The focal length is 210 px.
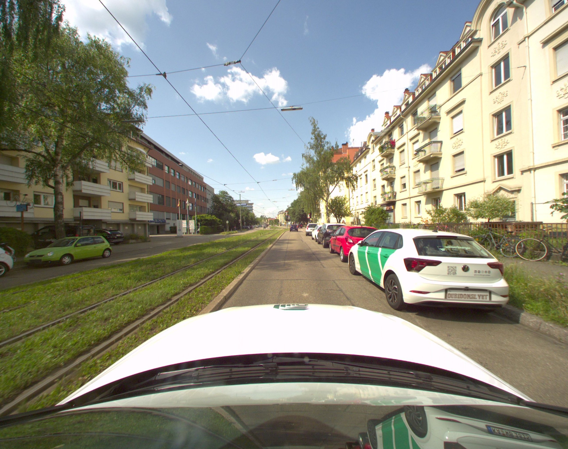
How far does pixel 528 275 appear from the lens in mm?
4449

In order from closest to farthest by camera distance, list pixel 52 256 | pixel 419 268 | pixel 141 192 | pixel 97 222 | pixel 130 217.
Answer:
1. pixel 419 268
2. pixel 52 256
3. pixel 97 222
4. pixel 130 217
5. pixel 141 192

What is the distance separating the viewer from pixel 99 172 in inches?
1006

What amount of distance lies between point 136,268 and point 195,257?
8.38ft

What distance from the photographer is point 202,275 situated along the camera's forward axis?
6.46 m

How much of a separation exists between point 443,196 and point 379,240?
18.8 metres

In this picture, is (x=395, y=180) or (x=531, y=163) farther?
(x=395, y=180)

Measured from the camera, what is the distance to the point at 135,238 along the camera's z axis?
23711 millimetres

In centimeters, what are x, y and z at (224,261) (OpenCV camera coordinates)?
(-260, 154, 867)

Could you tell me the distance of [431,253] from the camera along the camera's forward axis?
3.54 meters

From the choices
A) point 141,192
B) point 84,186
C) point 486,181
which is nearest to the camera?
point 486,181

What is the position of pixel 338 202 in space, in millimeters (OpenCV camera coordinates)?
(9949, -3922, 41690)

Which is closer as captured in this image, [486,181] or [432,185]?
[486,181]

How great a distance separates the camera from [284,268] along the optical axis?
7132 millimetres

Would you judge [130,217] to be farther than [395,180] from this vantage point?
Yes

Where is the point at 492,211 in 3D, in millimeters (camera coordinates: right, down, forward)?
(9755, -577, 10122)

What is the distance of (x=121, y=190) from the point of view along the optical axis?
96.5ft

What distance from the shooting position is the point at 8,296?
4993 millimetres

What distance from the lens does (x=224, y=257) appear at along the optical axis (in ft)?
32.4

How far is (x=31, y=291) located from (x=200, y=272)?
3848mm

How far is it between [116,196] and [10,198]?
32.7 feet

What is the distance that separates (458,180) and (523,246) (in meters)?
12.6

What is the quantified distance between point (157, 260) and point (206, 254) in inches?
83.2
